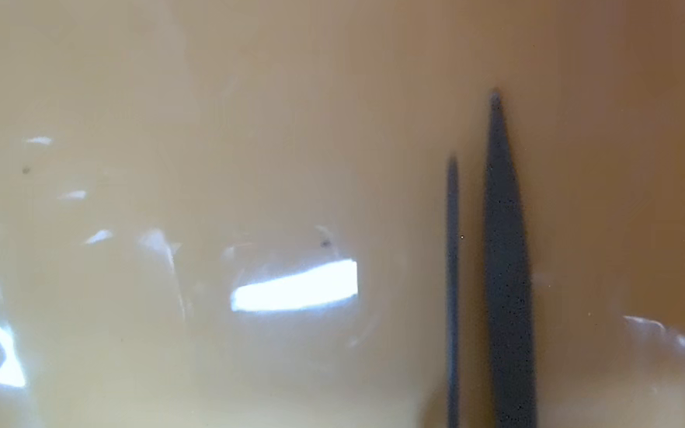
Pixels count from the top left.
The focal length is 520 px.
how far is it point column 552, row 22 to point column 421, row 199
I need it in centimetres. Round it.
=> about 3 centimeters
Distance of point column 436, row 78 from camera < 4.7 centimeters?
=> no
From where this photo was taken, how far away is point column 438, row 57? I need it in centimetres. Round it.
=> about 7 centimeters
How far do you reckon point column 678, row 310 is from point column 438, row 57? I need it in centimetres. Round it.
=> about 6 centimeters
